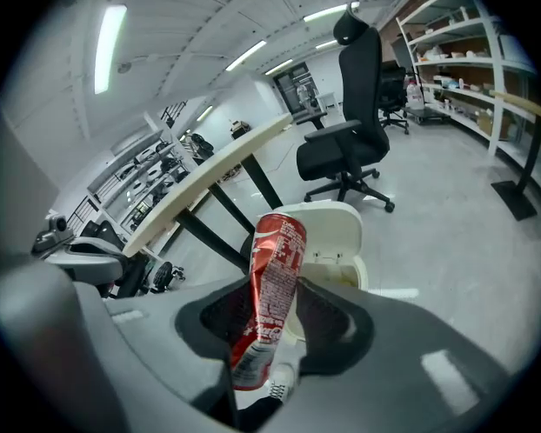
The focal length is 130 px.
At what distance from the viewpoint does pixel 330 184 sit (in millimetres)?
890

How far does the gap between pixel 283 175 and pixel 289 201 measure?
61.9cm

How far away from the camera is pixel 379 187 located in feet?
2.587

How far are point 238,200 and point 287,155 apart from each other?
1184 millimetres

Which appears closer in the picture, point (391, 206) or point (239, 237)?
point (391, 206)

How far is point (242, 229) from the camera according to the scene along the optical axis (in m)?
1.343

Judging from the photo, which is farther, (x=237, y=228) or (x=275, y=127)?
(x=237, y=228)

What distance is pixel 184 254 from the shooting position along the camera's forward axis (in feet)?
5.349

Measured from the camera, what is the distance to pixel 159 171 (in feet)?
6.117

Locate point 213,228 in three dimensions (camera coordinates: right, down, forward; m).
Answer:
(-0.760, 0.157, 1.670)

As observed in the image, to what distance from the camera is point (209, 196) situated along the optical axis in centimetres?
276.0

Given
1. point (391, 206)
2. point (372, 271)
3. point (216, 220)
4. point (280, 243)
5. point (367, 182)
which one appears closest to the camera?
point (280, 243)

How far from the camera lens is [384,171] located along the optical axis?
848mm

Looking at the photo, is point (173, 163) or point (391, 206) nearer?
point (391, 206)

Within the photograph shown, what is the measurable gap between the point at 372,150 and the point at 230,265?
1.264 metres

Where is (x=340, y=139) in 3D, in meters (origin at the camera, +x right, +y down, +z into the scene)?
(0.269, -0.299, 0.424)

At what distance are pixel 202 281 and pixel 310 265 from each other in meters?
1.192

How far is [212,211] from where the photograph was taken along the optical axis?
6.826ft

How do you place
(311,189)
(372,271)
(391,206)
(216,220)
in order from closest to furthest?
(372,271) → (391,206) → (311,189) → (216,220)

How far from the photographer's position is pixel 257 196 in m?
1.717

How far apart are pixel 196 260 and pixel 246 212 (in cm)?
83.3

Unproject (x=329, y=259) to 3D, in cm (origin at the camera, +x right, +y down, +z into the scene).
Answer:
(15.1, 11.2, 31.2)

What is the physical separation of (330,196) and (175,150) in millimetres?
2895
